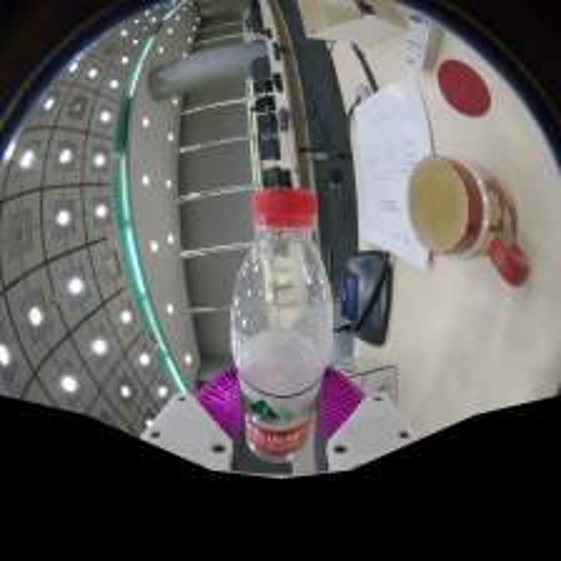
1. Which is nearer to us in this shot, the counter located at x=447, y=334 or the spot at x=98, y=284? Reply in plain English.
Between the counter located at x=447, y=334 and the spot at x=98, y=284, the lens is nearest to the counter located at x=447, y=334.
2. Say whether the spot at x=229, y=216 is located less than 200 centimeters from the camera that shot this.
no
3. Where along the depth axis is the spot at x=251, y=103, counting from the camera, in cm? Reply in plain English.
From the viewpoint of this photo, the spot at x=251, y=103 is 429.6 centimeters away.
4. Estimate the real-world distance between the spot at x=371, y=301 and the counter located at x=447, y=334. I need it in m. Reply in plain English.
A straight line from the spot at x=371, y=301 to the counter located at x=447, y=334 would be 0.196 meters long.
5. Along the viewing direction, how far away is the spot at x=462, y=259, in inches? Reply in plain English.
From the viewpoint of this photo, the spot at x=462, y=259 is 5.3 inches away.
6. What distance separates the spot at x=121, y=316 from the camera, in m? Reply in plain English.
The spot at x=121, y=316 sits 2.282 meters from the camera.
